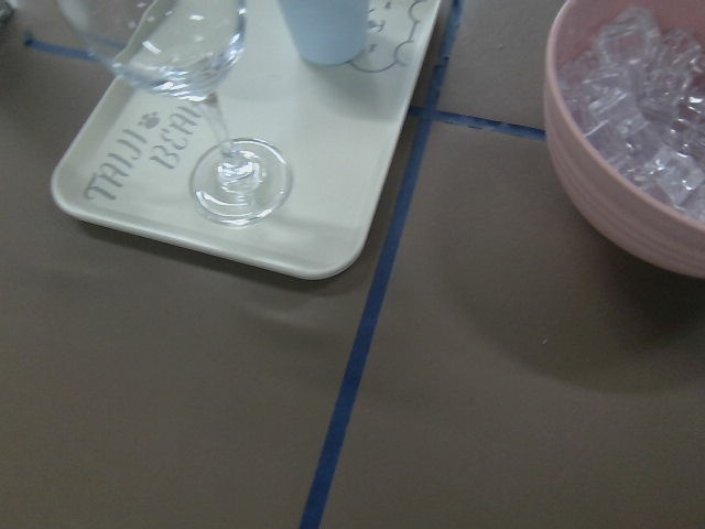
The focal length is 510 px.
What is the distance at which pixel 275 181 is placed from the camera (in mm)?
352

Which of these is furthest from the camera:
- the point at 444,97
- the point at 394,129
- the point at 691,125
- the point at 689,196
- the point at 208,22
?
the point at 444,97

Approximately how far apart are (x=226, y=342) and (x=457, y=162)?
0.194 m

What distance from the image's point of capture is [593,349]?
0.960 ft

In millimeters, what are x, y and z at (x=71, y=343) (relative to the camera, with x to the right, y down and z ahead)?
(-172, 46, 313)

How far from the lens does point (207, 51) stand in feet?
0.763

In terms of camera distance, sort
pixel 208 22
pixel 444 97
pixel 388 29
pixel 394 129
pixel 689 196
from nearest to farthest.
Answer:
pixel 208 22 → pixel 689 196 → pixel 394 129 → pixel 444 97 → pixel 388 29

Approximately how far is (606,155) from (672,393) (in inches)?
5.32

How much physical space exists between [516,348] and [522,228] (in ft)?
0.264

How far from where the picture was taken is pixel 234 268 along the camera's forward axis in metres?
0.329

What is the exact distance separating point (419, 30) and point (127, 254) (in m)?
0.281

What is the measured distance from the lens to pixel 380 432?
0.280 m

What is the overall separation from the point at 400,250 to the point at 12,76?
1.151ft

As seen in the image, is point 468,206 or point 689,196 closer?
point 689,196

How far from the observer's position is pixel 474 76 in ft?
1.270

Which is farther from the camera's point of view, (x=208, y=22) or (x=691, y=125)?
(x=691, y=125)

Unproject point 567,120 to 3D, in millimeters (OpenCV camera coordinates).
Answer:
(105, -72, 251)

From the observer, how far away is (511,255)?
0.321 m

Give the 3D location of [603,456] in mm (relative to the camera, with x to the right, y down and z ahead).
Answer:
(131, 99, 268)

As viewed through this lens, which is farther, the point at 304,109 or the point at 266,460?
the point at 304,109

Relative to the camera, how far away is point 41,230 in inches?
13.74

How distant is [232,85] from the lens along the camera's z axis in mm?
395
